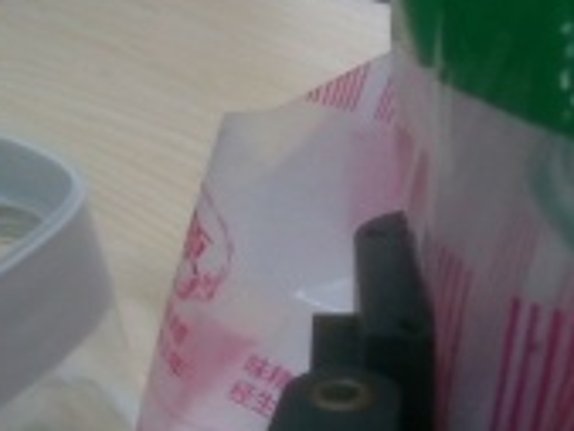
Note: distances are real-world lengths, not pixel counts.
Compute the norm of the vector from pixel x=300, y=429 to pixel x=215, y=100.
About 0.409 metres

Taking depth into account, what's the distance between pixel x=300, y=69 and pixel x=154, y=28?
About 0.134 metres

Camera-to-pixel x=154, y=28 range?
About 0.561 metres

